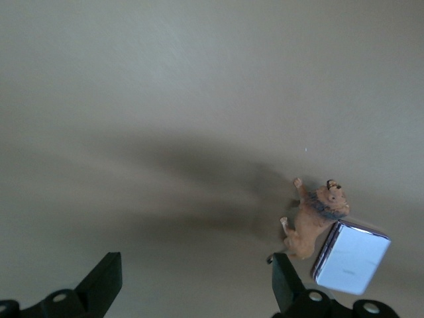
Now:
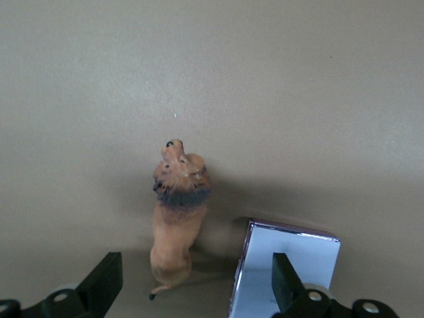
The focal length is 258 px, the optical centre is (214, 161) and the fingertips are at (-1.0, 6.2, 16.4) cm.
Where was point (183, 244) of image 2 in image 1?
[317, 236]
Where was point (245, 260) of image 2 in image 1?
[334, 245]
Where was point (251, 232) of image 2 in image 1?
[340, 229]
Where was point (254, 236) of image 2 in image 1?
[342, 232]
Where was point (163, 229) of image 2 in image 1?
[310, 228]
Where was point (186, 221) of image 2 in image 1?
[327, 225]
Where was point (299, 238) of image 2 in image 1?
[367, 235]
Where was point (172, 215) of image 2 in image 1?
[321, 222]
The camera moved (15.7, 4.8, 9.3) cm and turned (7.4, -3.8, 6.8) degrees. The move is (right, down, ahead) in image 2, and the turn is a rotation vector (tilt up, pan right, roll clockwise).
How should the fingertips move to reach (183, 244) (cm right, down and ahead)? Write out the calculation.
Same point in image 1: (317, 236)
Lens distortion: small
Corrected for the turn = (317, 236) rotated by (-7.4, 3.8, -6.8) degrees = (354, 262)
Disparity in x = 354 - 183 = 171 px
Pixels from centre = 354 - 214 = 140 px
Depth = (focal length * move right - pixels from centre * move ahead) / disparity = (258 * 15.7 - 140 * 9.3) / 171 = (4050.6 - 1302) / 171 = 2748.6 / 171 = 16.1 cm
Right of the camera = (x - centre x) * depth / focal length = (183 - 214) * 16.1 / 258 = -1.9 cm
Down from the camera = (y - centre y) * depth / focal length = (244 - 161) * 16.1 / 258 = 5.2 cm
From the fingertips = (right, down, depth) - fingertips = (-1.9, 5.2, 16.1) - (-1.0, 6.2, 16.4) = (-0.9, -1.0, -0.3) cm
Between the fingers? maybe
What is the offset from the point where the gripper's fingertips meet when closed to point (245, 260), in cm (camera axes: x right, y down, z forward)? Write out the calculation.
Same point in image 1: (334, 245)
Lens distortion: small
Corrected for the turn = (334, 245) rotated by (-7.4, 3.8, -6.8) degrees = (374, 270)
Disparity in x = 374 - 245 = 129 px
Pixels from centre = 374 - 214 = 160 px
Depth = (focal length * move right - pixels from centre * move ahead) / disparity = (258 * 15.7 - 160 * 9.3) / 129 = (4050.6 - 1488) / 129 = 2562.6 / 129 = 19.9 cm
Right of the camera = (x - centre x) * depth / focal length = (245 - 214) * 19.9 / 258 = 2.4 cm
Down from the camera = (y - centre y) * depth / focal length = (260 - 161) * 19.9 / 258 = 7.6 cm
From the fingertips = (right, down, depth) - fingertips = (2.4, 7.6, 19.9) - (-1.0, 6.2, 16.4) = (3.4, 1.4, 3.5) cm
Between the fingers? no
